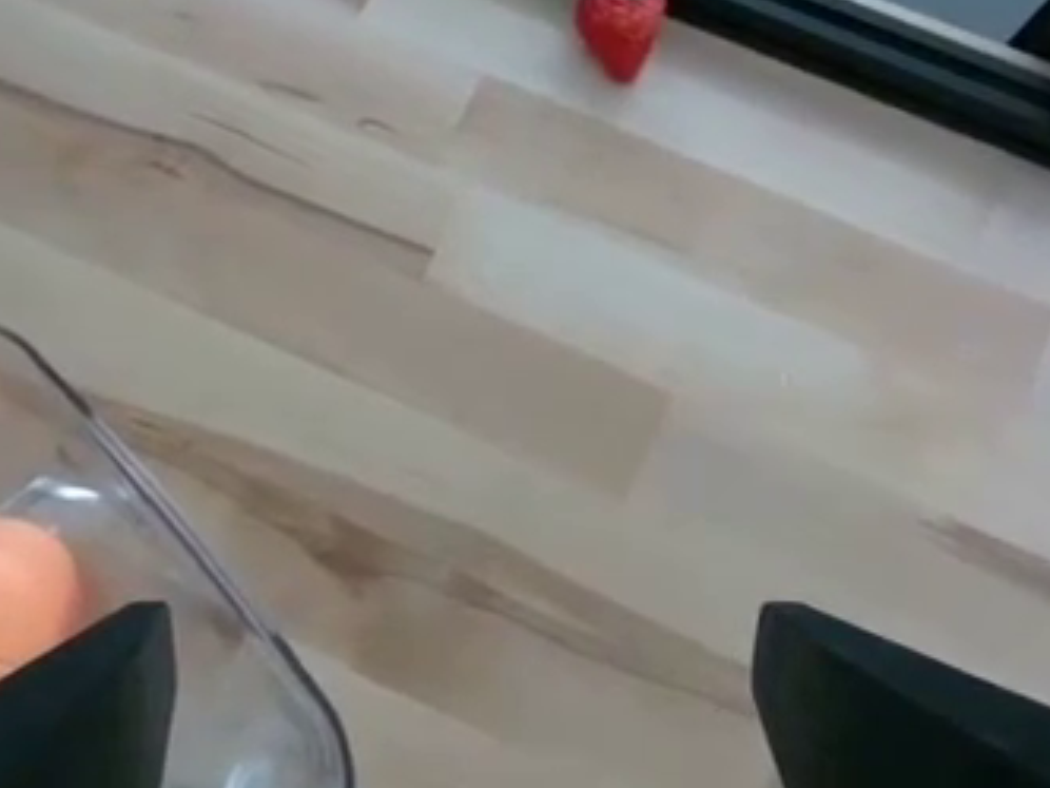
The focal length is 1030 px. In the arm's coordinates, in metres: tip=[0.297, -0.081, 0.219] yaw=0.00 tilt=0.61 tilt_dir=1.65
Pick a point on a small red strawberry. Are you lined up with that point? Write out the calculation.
Small red strawberry: at (624, 4)
Going straight down, the gripper lands at: (474, 708)
Gap right in the image ~ 0.058 m
Gap up in the image ~ 0.241 m
Image right, in the arm's axes = (cos(yaw), sin(yaw)) = (cos(0.00), sin(0.00)) = (1.000, 0.000)
Image up, in the arm's axes = (-sin(yaw), cos(yaw)) = (0.000, 1.000)
Move = gap right * image right + gap up * image up = 0.058 * (1.000, 0.000) + 0.241 * (0.000, 1.000) = (0.058, 0.241) m
Goal = tip + move = (0.297, -0.081) + (0.058, 0.241) = (0.355, 0.160) m
Distance to move = sqrt(0.058**2 + 0.241**2) = 0.248 m
Lined up (within 0.02 m)? 0.248 >= 0.02, so no
